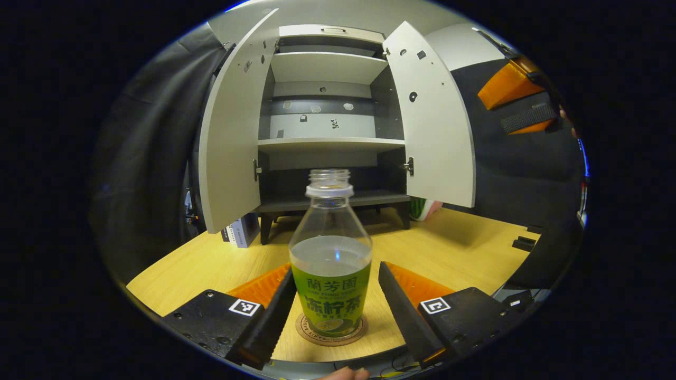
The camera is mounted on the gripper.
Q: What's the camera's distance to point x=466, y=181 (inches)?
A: The depth is 11.5 inches.
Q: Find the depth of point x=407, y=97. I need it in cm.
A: Looks like 42.6 centimetres.
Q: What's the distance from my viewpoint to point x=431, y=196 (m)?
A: About 0.406 metres from the camera.
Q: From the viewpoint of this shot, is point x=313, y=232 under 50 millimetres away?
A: no
